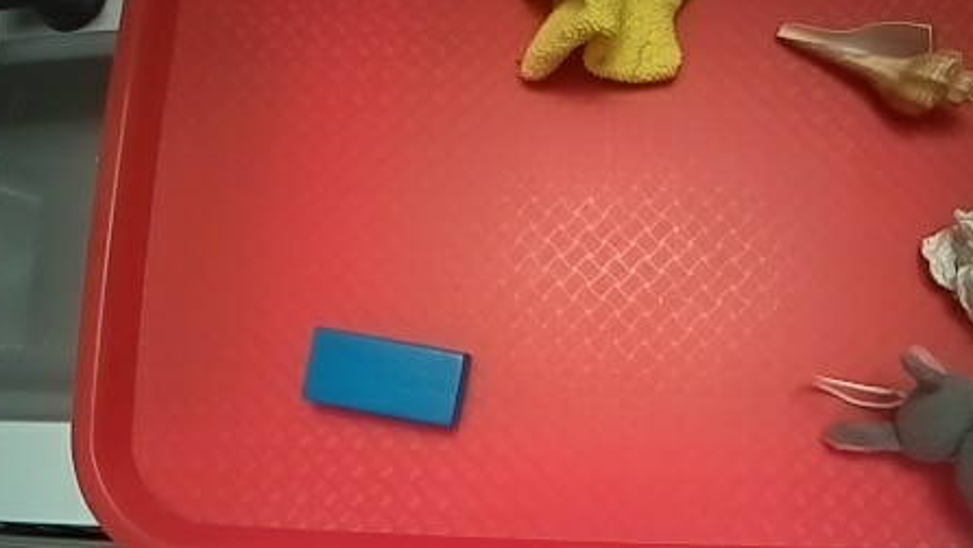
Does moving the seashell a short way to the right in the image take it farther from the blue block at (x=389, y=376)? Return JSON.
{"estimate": "yes"}
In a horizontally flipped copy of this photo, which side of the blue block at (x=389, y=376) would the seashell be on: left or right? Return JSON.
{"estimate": "left"}
